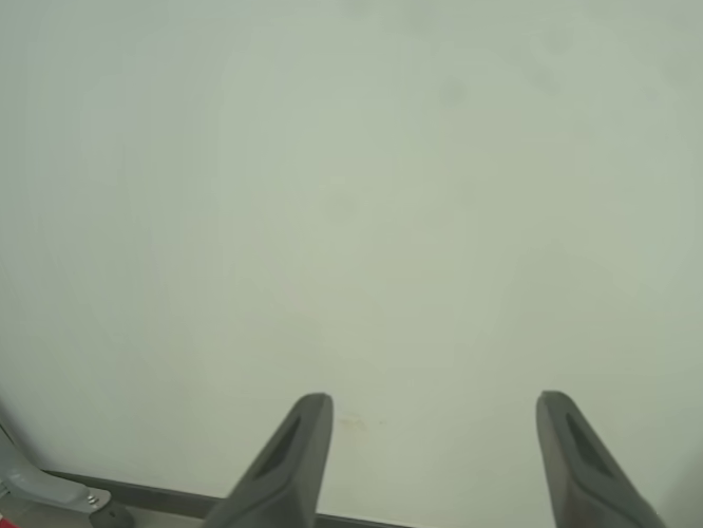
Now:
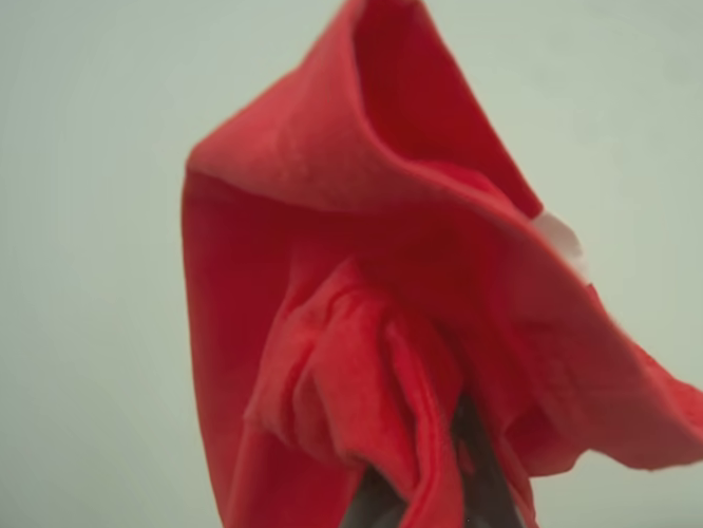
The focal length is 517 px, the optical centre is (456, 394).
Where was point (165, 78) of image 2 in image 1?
out of view
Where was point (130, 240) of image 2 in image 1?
[104, 71]
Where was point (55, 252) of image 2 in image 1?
[30, 107]
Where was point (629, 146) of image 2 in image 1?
out of view
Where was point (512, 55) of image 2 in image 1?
out of view
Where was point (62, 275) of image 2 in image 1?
[44, 135]
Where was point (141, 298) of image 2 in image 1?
[131, 149]
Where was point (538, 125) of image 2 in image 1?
out of view
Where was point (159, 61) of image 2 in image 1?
out of view
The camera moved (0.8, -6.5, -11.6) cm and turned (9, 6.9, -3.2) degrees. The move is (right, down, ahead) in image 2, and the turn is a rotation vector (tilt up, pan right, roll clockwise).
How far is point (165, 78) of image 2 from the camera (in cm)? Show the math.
Same point in image 1: out of view, so can't triangulate
Depth ≈ 47.2 cm
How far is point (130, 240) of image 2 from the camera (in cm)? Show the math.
Same point in image 1: (104, 71)
Lens distortion: too large to triangulate
Depth ≈ 55.5 cm
